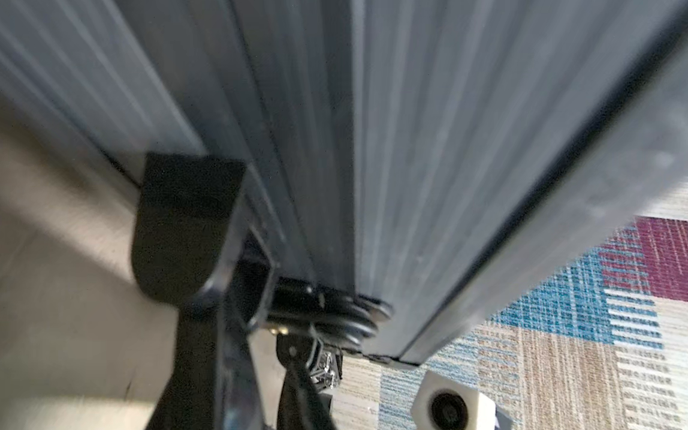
Along the camera's viewing axis, the surface at (568, 358) is 30.8 in out.
When the surface at (77, 366) and the surface at (486, 421) are compared by camera distance, the farther is the surface at (486, 421).
Of the surface at (671, 329) and the surface at (415, 352), the shallower in depth is the surface at (415, 352).
